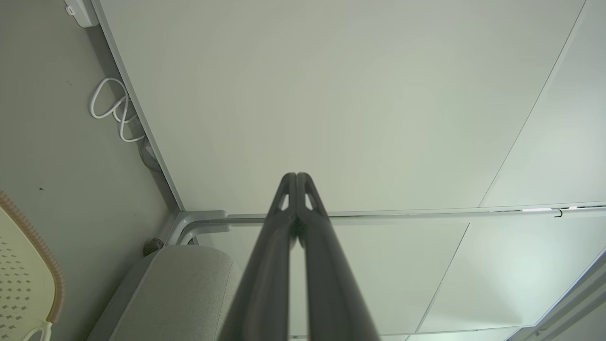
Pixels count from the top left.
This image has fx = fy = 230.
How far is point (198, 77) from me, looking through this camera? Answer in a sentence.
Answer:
The distance from the camera to point (198, 77) is 63.0 cm.
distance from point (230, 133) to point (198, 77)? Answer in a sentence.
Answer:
Taking depth into account, point (230, 133) and point (198, 77) are 18.2 cm apart.
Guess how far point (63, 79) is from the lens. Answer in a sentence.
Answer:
The range from the camera to point (63, 79) is 51.2 cm.
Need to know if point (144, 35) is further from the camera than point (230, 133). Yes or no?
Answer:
no
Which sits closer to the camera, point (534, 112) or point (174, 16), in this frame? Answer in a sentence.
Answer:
Of point (174, 16) and point (534, 112), the one nearer the lens is point (174, 16).
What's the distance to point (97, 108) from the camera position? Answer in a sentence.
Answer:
The camera is separated from point (97, 108) by 60.9 cm.
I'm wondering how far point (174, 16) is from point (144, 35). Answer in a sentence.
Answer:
The estimated distance from point (174, 16) to point (144, 35) is 9.6 cm.
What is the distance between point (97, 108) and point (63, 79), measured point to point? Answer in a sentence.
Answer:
Measured in 3D, the distance from point (97, 108) to point (63, 79) is 10.7 cm.
